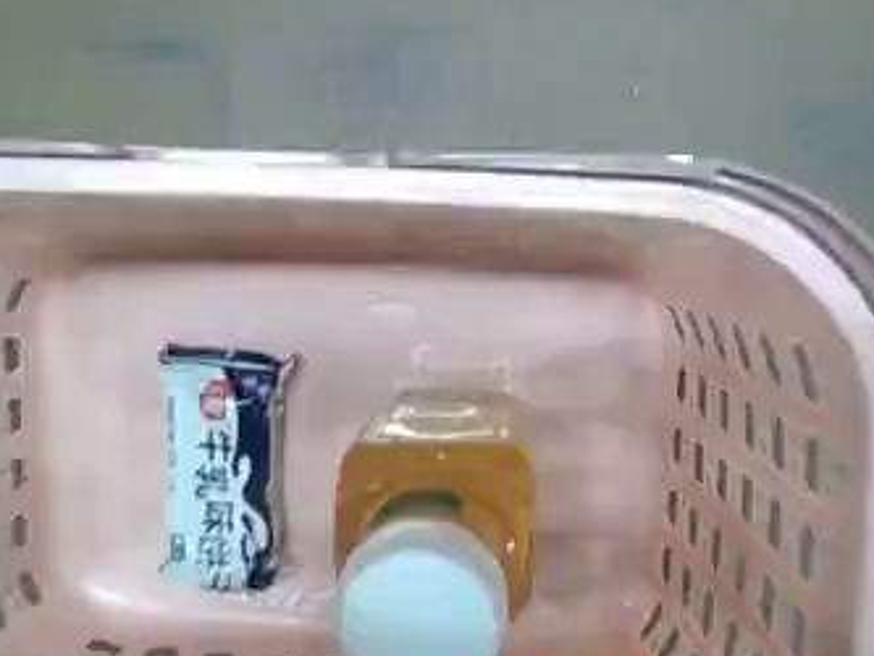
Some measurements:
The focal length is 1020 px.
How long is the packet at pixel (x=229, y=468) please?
Around 0.089 m
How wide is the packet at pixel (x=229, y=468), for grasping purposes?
Around 0.040 m
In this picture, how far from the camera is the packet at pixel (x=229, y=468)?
Around 0.368 m
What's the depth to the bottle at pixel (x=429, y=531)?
Around 0.240 m
